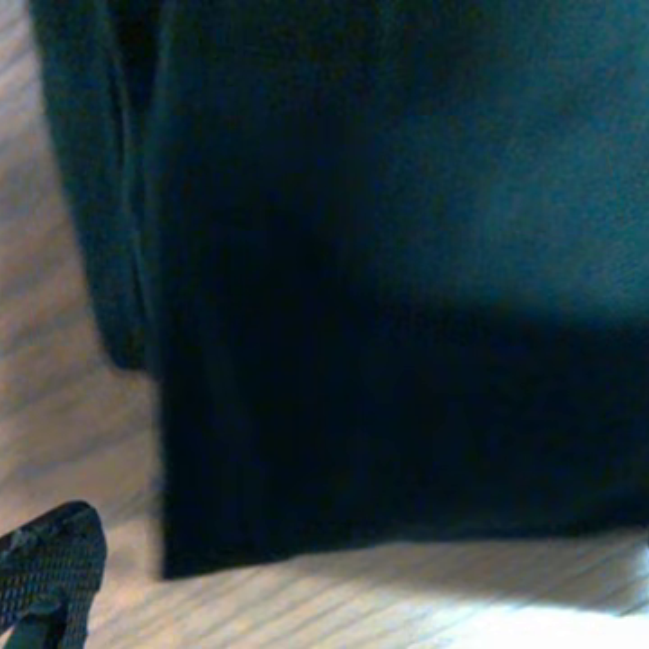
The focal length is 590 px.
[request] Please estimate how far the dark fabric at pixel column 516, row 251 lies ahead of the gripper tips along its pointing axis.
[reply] about 2.5cm
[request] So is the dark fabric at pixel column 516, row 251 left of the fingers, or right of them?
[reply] right
